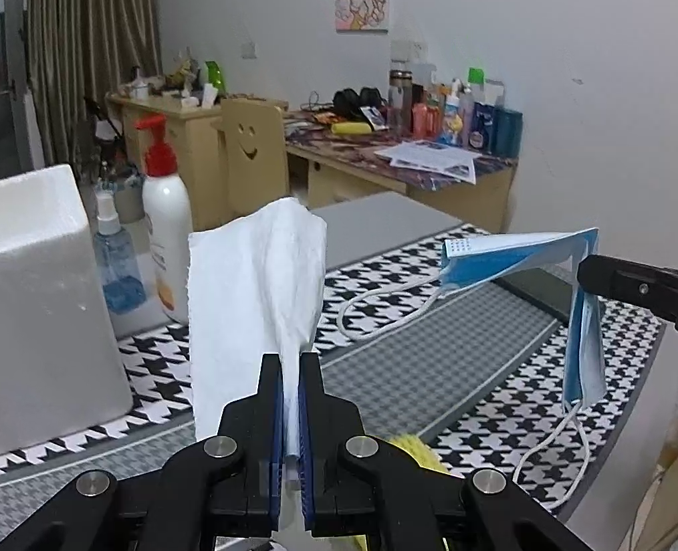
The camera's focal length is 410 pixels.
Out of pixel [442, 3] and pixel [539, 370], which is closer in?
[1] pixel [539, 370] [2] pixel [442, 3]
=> 1
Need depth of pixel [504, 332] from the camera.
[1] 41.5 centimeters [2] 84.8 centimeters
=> 1
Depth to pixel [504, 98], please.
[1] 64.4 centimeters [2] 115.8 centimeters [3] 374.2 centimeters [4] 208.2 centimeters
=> 2
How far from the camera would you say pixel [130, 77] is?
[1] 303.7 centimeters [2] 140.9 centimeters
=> 1
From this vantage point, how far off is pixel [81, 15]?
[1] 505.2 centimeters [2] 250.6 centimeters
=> 2
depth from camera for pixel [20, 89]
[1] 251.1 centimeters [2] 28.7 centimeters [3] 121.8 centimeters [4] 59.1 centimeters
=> 1
